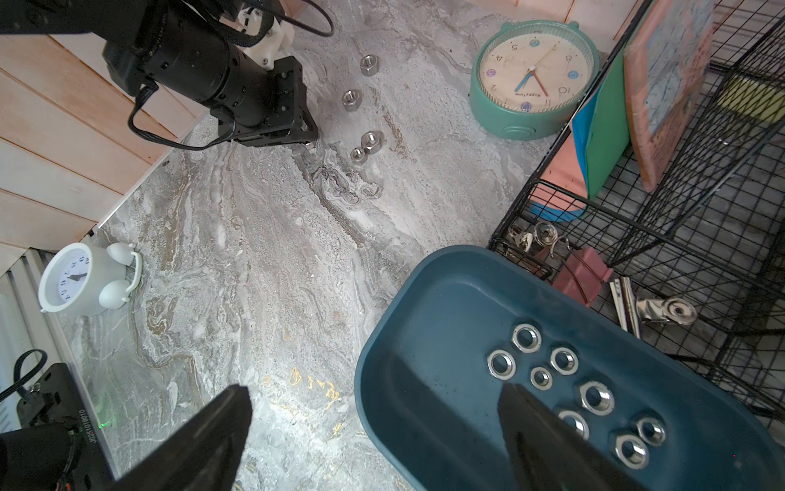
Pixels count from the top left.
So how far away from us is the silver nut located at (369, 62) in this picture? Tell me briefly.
Around 40.0 centimeters.
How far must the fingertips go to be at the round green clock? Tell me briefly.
About 35.3 centimeters from the round green clock.
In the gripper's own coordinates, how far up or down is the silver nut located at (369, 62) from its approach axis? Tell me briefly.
Move the gripper 12.8 centimeters up.
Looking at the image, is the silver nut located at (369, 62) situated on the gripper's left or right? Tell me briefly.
Left, I think.
